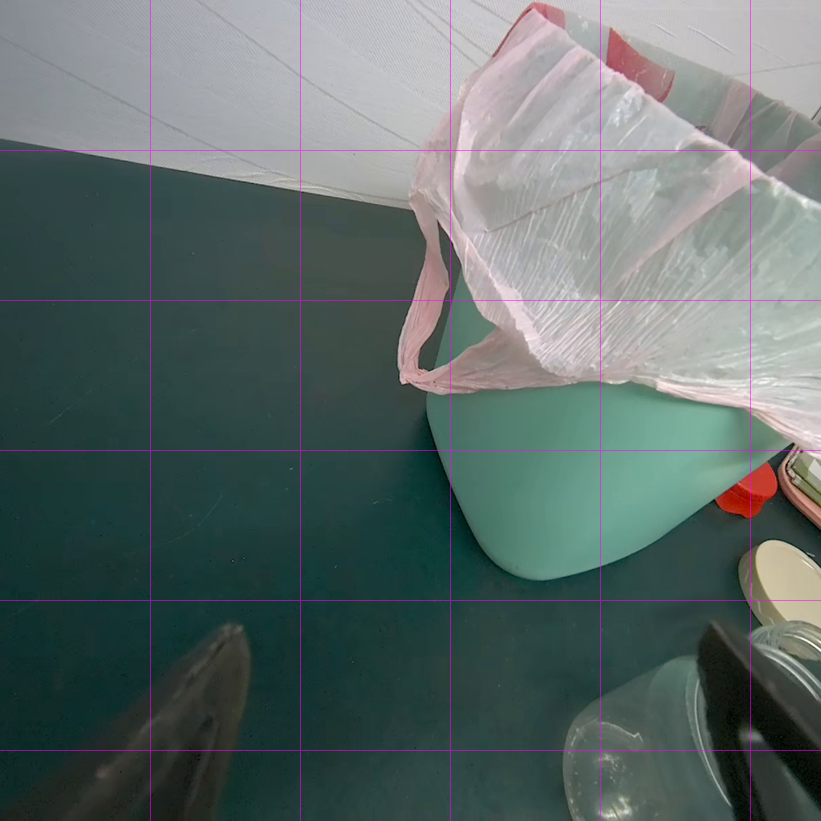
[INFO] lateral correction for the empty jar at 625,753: Right.
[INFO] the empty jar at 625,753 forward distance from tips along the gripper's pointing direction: 86 mm.
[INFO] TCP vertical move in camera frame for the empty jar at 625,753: Down.
